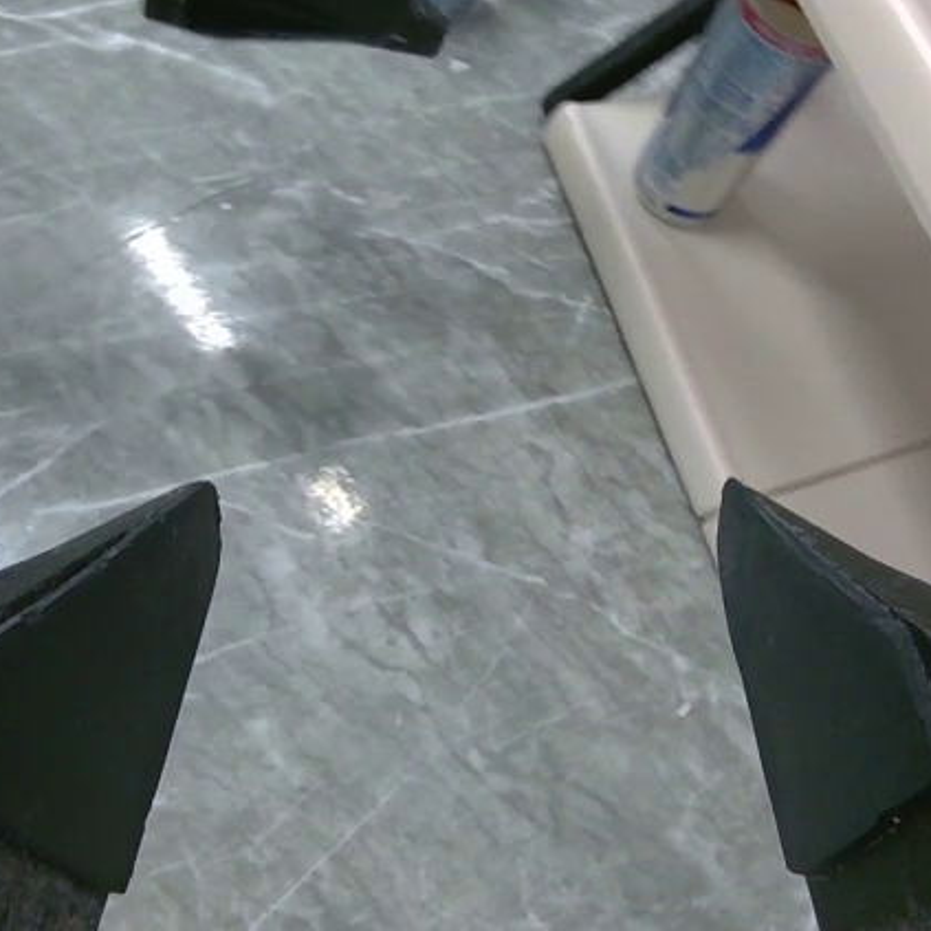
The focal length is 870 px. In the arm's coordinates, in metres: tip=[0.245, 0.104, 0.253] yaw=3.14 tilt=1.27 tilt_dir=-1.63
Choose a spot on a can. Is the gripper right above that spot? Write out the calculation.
Can: at (758, 62)
Where the gripper would land: (398, 656)
Error right in the image ≈ 0.128 m
Error up in the image ≈ 0.215 m
Image right, in the arm's axes = (cos(yaw), sin(yaw)) = (cos(3.14), sin(3.14)) = (-1.000, 0.002)
Image up, in the arm's axes = (-sin(yaw), cos(yaw)) = (-0.002, -1.000)
Move = error right · image right + error up · image up = 0.128 · (-1.000, 0.002) + 0.215 · (-0.002, -1.000) = (-0.128, -0.215) m
Goal = tip + move = (0.245, 0.104) + (-0.128, -0.215) = (0.117, -0.111) m
Length of the move = √((-0.128)² + (-0.215)²) = 0.250 m
Lined up (within 0.02 m)? 0.250 ≥ 0.02, so no
